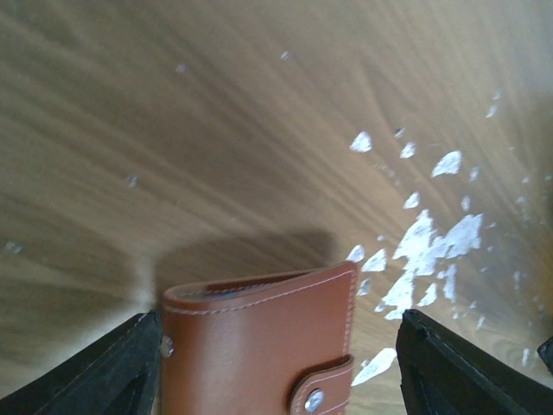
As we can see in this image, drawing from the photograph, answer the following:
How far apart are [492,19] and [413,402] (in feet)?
0.679

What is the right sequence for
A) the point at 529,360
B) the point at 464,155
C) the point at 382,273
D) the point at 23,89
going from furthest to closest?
the point at 529,360
the point at 464,155
the point at 382,273
the point at 23,89

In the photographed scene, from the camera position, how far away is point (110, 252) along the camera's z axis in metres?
0.098

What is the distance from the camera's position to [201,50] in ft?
0.335

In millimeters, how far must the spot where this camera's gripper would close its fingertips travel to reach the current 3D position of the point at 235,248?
37

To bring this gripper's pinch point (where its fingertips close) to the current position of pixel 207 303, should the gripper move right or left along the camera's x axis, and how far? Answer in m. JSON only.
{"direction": "left", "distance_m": 0.021}

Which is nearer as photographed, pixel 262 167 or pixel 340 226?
pixel 262 167

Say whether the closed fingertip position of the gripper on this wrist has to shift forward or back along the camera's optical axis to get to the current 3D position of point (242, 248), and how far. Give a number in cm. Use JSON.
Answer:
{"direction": "forward", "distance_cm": 2.9}

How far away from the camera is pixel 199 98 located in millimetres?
104

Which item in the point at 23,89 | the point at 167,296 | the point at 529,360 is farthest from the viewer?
the point at 529,360

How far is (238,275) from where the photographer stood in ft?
0.410

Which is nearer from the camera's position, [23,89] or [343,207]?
[23,89]

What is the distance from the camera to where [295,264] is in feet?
0.458

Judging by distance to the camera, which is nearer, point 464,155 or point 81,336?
point 81,336

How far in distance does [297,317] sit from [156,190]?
2.56 inches

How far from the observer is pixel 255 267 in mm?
129

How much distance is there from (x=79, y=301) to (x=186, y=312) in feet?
0.100

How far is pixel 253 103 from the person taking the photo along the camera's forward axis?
0.378 ft

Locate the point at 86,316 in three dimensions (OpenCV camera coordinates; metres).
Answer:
(-0.055, 0.031, 0.098)

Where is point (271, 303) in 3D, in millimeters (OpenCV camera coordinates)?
(-1, 30, 112)

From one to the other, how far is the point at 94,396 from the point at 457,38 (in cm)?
20.9

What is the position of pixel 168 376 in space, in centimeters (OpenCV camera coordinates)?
(-3.3, 5.1, 10.3)

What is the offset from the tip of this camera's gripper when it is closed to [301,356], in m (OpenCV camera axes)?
(0.009, 0.020, 0.031)

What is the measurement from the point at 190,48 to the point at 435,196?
151 millimetres

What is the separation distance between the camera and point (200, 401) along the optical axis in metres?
0.104

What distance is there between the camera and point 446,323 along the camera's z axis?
0.226 metres

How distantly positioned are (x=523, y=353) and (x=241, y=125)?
375 millimetres
